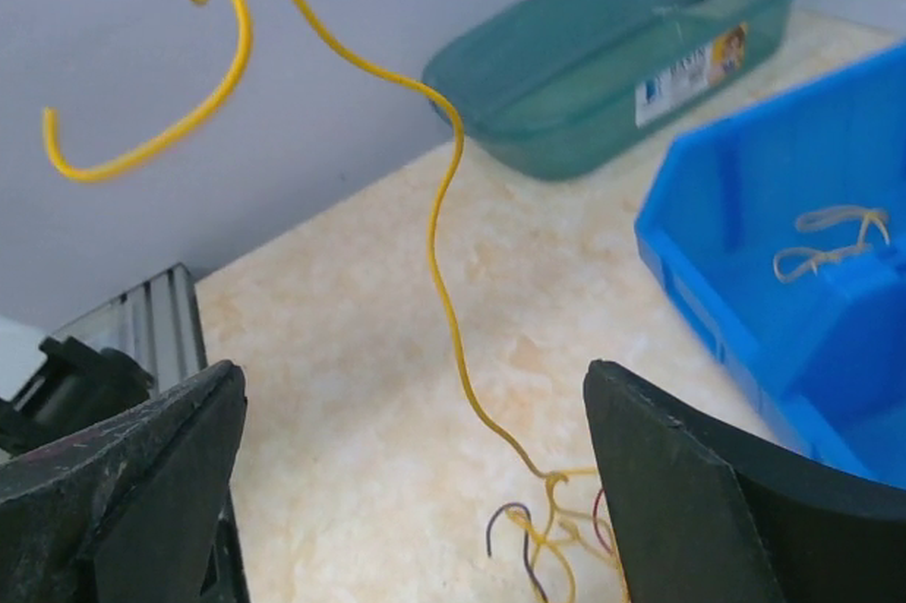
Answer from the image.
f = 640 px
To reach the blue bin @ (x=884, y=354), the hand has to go right.
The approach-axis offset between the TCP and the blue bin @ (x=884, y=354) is 9.5 cm.
